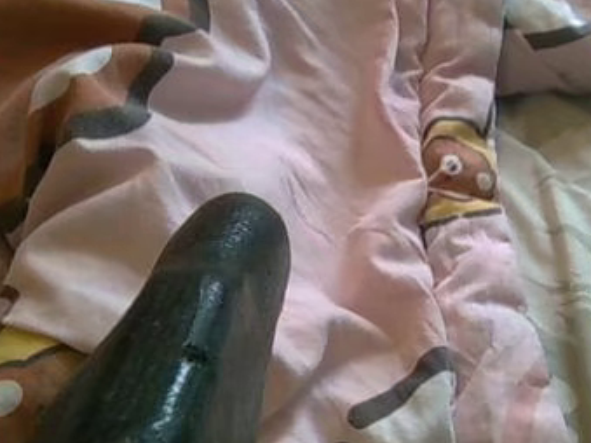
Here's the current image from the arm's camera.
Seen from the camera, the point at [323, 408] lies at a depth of 248 millimetres.
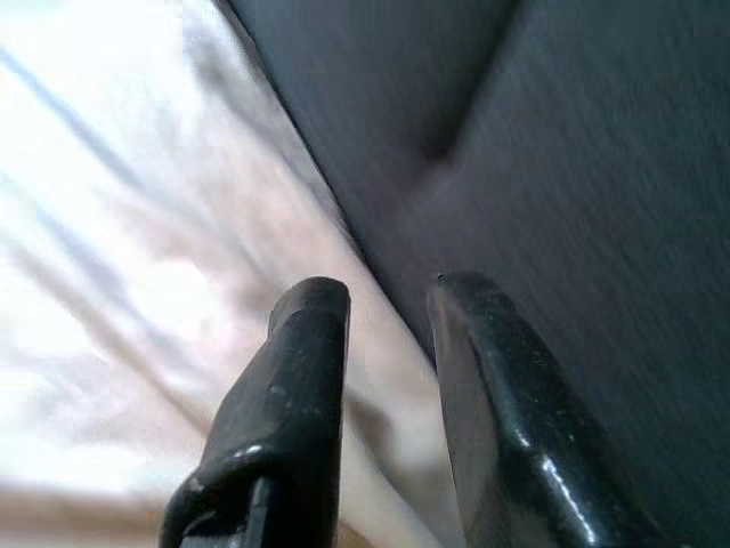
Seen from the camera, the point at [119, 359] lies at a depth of 170 millimetres.
